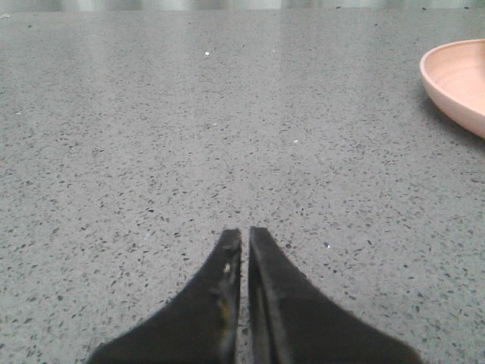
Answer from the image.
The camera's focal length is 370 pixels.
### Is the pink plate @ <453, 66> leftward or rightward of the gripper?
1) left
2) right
2

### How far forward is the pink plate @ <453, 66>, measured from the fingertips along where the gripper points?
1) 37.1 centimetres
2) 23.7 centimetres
2

